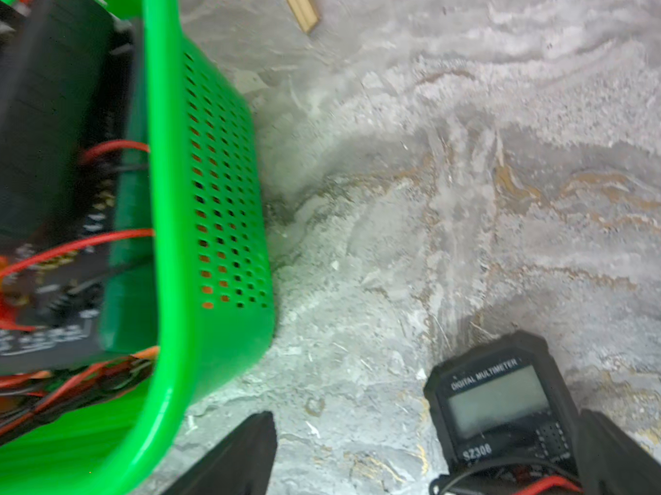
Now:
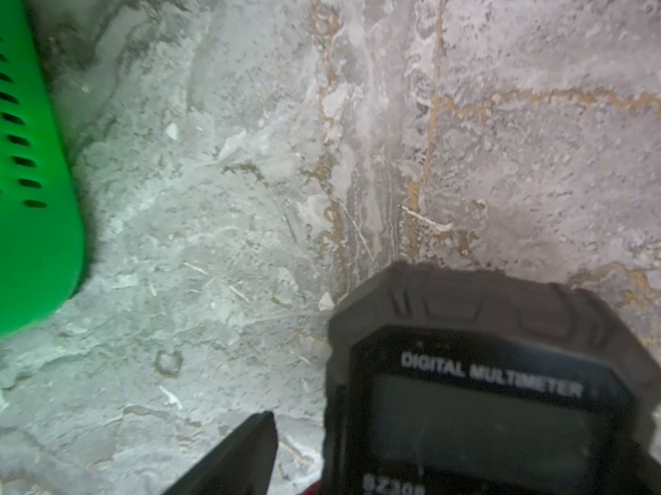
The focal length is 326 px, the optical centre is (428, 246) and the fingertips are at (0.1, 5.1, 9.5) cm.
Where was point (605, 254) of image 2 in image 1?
[586, 359]
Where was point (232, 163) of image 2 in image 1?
[370, 287]
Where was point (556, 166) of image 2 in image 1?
[557, 308]
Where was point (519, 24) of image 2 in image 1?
[537, 231]
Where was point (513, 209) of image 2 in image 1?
[534, 329]
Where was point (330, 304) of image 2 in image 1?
[423, 375]
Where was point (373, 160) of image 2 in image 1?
[454, 294]
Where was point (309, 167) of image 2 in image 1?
[416, 294]
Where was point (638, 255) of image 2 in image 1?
[605, 362]
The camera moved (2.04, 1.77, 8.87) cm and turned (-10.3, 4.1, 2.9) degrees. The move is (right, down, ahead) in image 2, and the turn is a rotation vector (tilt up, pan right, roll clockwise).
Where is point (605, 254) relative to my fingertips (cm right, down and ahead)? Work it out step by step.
Same point in image 1: (586, 359)
Lens distortion: small
With the camera's turn undone = (586, 359) rotated by (10.3, -4.1, -2.9) degrees = (556, 287)
Shift in x = 556 - 605 = -49 px
Pixels from centre = 556 - 428 = 128 px
Depth = (focal length × move right - pixels from centre × move ahead) / shift = (326 × 2.04 - 128 × 8.87) / (-49) = (665.04 - 1135.36) / (-49) = -470.32 / (-49) = 9.6 cm
Right of the camera = (x - centre x) × depth / focal length = (605 - 428) × 9.6 / 326 = 5.2 cm
Down from the camera = (y - centre y) × depth / focal length = (254 - 246) × 9.6 / 326 = 0.2 cm
From the fingertips = (right, down, depth) - fingertips = (5.2, 0.2, 9.6) - (0.1, 5.1, 9.5) = (5.1, -4.9, 0.1) cm
Between the fingers? no
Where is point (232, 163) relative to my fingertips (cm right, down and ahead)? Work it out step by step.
Same point in image 1: (370, 287)
Lens distortion: small
With the camera's turn undone = (370, 287) rotated by (10.3, -4.1, -2.9) degrees = (347, 232)
Shift in x = 347 - 232 = 115 px
Pixels from centre = 347 - 428 = -81 px
Depth = (focal length × move right - pixels from centre × move ahead) / shift = (326 × 2.04 - (-81) × 8.87) / 115 = (665.04 - (-718.47)) / 115 = 1383.51 / 115 = 12.0 cm
Right of the camera ≈ -7.2 cm
Down from the camera ≈ -2.8 cm
From the fingertips = (right, down, depth) - fingertips = (-7.2, -2.8, 12.0) - (0.1, 5.1, 9.5) = (-7.3, -7.9, 2.5) cm
Between the fingers? no
